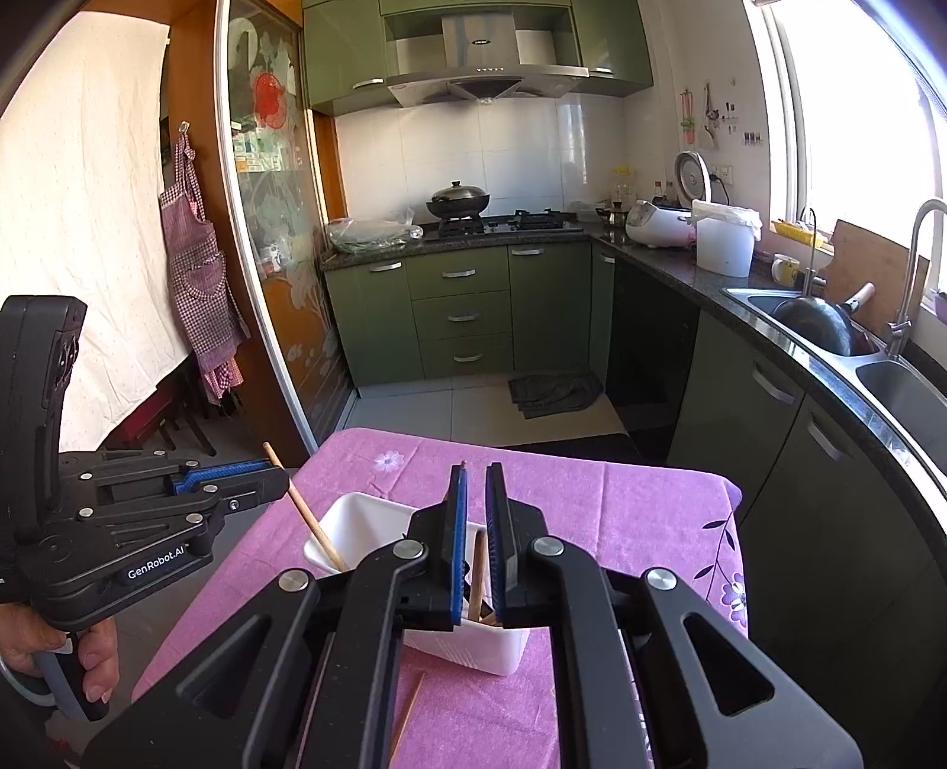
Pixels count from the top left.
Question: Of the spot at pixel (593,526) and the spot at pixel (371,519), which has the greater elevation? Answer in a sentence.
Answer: The spot at pixel (371,519) is higher.

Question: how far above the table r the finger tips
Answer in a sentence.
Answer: I'd estimate 24.3cm.

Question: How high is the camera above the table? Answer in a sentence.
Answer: The camera is at 34.3cm.

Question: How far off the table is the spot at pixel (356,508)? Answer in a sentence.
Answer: Its height is 14.9cm.

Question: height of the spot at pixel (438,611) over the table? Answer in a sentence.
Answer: Its height is 27.7cm.

